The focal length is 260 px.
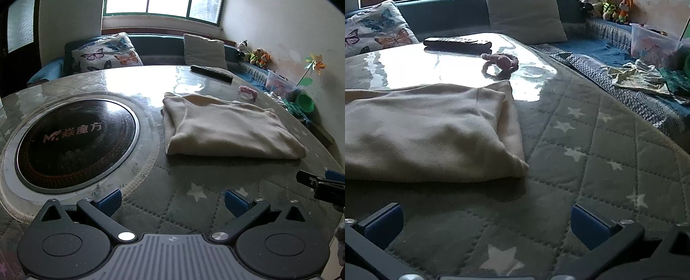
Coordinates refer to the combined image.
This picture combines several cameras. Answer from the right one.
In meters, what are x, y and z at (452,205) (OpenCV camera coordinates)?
(-0.048, 0.049, 0.186)

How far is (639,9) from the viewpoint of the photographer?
1745mm

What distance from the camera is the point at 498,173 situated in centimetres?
20.1

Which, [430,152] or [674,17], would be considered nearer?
[430,152]

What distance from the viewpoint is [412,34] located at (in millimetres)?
1485

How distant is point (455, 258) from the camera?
149mm

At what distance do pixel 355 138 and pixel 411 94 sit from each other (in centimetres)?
10.0

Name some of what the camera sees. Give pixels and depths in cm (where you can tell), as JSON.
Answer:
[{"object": "pink hair tie", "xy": [501, 64]}, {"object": "black remote", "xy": [457, 43], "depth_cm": 52.7}]

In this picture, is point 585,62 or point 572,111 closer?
point 572,111

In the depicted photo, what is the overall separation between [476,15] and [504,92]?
1770 millimetres

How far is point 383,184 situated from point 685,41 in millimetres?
1772

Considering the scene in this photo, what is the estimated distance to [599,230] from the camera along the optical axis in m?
0.102

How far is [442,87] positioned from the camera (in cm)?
29.8

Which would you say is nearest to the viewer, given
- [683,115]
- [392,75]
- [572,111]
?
[572,111]

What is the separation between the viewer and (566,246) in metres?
0.162

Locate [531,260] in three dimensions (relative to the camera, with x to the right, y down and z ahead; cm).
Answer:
(1.1, 7.7, 15.3)

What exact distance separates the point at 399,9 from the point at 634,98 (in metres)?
1.634

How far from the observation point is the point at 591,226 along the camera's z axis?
0.108 meters
